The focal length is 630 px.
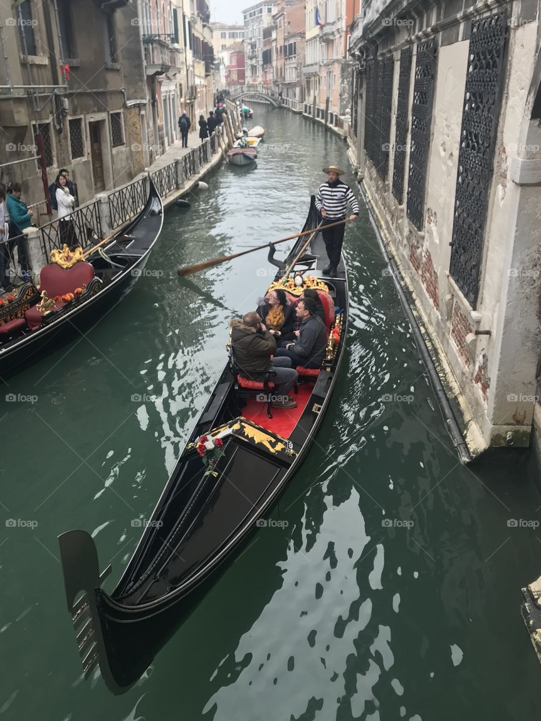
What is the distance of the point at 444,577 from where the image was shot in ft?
10.9

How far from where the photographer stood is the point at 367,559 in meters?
3.48

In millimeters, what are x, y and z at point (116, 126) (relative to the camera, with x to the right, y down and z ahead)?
(-2985, -4525, 12194)

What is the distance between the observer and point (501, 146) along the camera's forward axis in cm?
374

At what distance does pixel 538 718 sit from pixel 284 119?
118 ft

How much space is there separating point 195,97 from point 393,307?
21.4 meters

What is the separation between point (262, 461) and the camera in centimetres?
361

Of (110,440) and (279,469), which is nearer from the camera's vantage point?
(279,469)

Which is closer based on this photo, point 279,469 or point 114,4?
point 279,469

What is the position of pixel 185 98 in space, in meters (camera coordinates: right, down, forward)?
(-3.09, -9.60, 23.06)

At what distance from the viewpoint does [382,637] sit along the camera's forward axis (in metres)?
2.99

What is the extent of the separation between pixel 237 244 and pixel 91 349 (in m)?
4.45

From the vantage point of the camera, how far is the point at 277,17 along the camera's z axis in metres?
50.5

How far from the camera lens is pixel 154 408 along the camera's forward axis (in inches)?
200

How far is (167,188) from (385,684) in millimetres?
11191

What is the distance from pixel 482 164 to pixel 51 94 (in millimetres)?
6904

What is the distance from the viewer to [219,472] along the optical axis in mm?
3450

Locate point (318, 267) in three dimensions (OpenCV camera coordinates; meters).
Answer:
(0.53, -1.03, 7.02)

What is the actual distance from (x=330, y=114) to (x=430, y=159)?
77.8 ft

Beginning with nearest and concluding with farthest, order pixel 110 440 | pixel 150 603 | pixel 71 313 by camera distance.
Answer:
pixel 150 603
pixel 110 440
pixel 71 313

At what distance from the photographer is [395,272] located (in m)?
8.19

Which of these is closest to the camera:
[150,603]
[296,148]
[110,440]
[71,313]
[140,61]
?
[150,603]

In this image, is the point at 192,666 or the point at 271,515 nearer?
the point at 192,666
